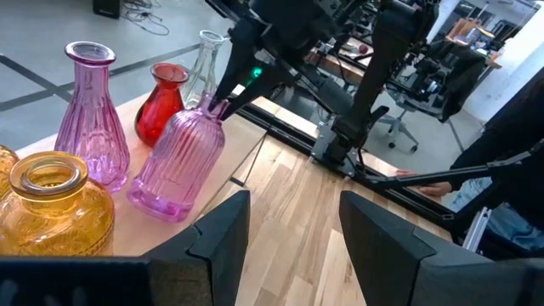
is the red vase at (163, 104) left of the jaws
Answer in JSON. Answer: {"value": true}
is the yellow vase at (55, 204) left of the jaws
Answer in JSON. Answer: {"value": true}
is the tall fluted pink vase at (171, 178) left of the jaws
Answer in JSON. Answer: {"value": true}
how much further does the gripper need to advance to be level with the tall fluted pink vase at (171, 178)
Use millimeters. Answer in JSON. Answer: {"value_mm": 152}
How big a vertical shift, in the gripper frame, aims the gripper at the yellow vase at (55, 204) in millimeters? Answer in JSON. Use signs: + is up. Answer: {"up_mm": -19}
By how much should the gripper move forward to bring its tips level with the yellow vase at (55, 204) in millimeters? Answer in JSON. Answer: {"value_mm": 32}
